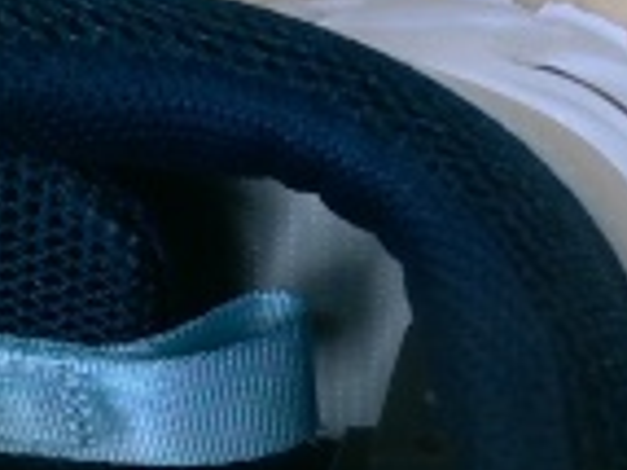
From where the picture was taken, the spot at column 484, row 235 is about 7.7 centimetres away.
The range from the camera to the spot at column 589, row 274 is 7.7 centimetres.
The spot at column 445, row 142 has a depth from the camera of 8.1 centimetres.
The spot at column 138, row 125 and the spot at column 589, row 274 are 3.9 centimetres apart.
